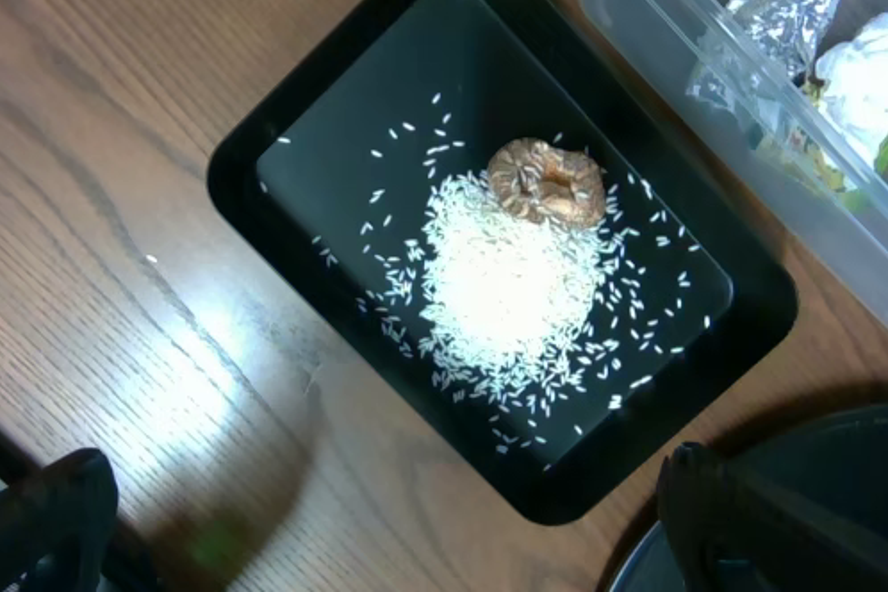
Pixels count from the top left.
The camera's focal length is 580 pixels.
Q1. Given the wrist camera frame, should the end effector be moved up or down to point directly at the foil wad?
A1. Up.

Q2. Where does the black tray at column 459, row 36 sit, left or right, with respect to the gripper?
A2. Right.

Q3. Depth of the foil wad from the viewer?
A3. 0.289 m.

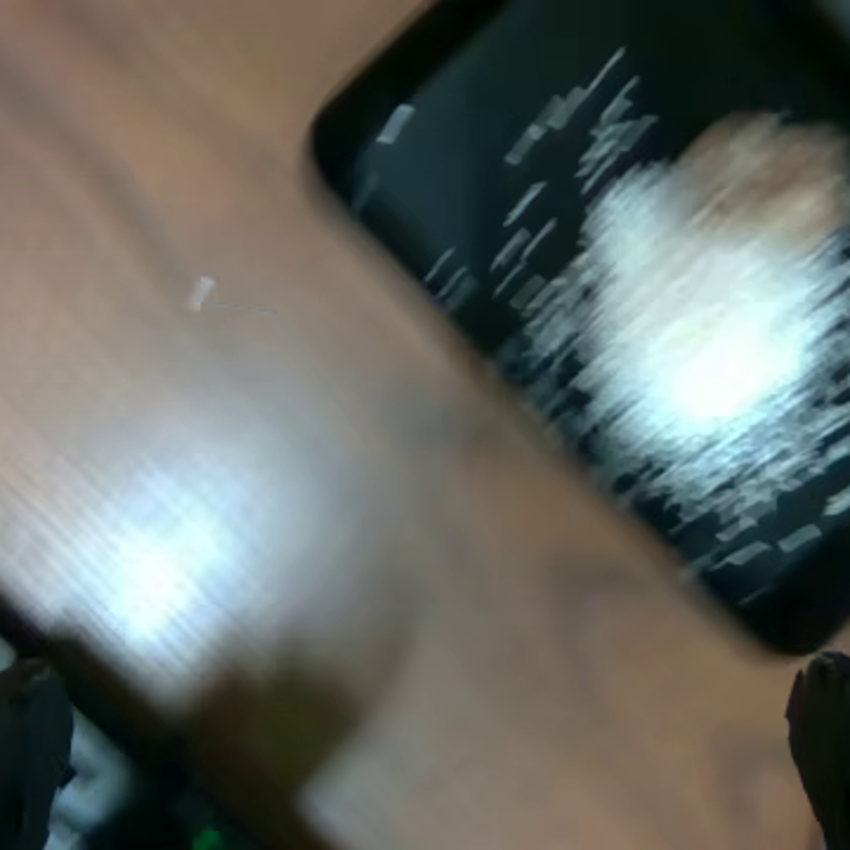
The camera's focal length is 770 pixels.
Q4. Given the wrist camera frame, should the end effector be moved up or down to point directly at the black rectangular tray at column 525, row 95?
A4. Up.

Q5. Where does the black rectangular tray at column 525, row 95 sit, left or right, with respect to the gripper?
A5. Right.

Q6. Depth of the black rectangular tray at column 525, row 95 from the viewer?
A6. 0.298 m.

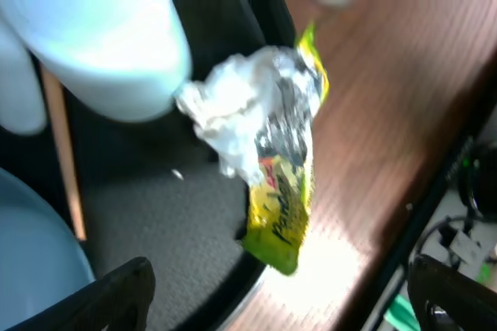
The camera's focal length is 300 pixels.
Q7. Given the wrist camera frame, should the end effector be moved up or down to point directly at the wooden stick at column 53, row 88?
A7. Up.

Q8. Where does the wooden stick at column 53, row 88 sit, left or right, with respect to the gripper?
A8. Left.

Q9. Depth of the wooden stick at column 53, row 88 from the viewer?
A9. 0.170 m.

